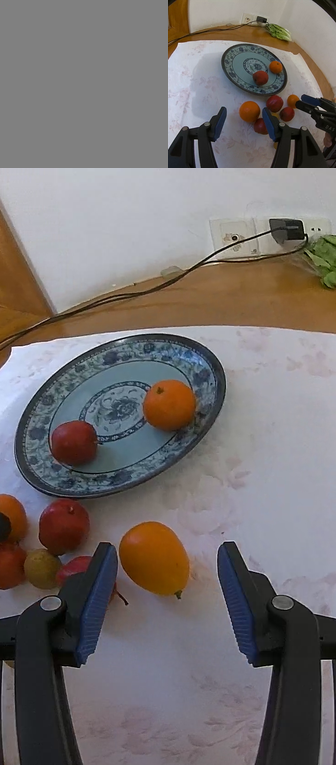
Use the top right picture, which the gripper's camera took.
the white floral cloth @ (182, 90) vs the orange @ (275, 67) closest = The white floral cloth.
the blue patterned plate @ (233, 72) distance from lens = 0.170 meters.
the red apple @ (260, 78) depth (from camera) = 0.156 meters.
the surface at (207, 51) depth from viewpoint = 0.197 meters.
